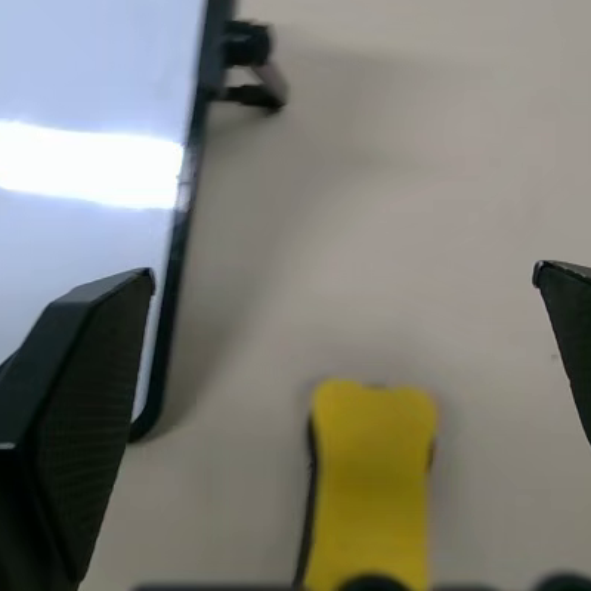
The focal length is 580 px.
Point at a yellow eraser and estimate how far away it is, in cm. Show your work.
Pixel: (370, 473)
Edges: (310, 484), (427, 490)
Size in pixels = √((427 − 310)² + (490 − 484)²) = 117 px
True size ≈ 3.3 cm
Depth = focal length × true size ÷ size in pixels = 580 × 3.3 ÷ 117 = 16.4 cm
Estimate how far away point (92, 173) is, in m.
0.188
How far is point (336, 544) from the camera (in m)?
0.159
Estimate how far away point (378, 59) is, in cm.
24.9
